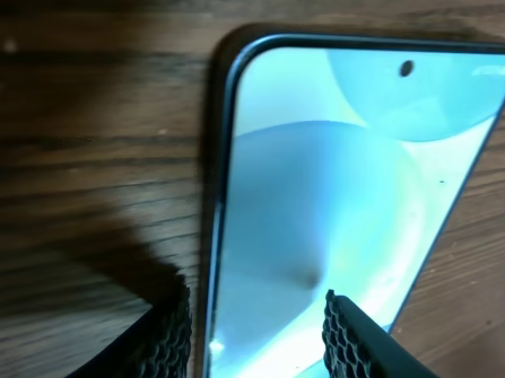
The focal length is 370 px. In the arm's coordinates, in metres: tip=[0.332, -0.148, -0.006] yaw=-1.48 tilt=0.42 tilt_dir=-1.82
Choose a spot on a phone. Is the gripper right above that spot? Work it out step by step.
Phone: pixel (359, 115)
Where the gripper would land: (251, 301)
Gap right in the picture ≈ 0.025 m
Gap up in the picture ≈ 0.049 m
Picture right, in the arm's axes = (cos(yaw), sin(yaw)) = (cos(-1.48), sin(-1.48)) = (0.091, -0.996)
Picture up, in the arm's axes = (-sin(yaw), cos(yaw)) = (0.996, 0.091)
Move = gap right × picture right + gap up × picture up = 0.025 × (0.091, -0.996) + 0.049 × (0.996, 0.091) = (0.051, -0.020) m
Target = tip + move = (0.332, -0.148) + (0.051, -0.020) = (0.383, -0.168) m
Length of the move = √(0.051² + (-0.020)²) = 0.055 m
Lined up (within 0.02 m)? 0.055 ≥ 0.02, so no
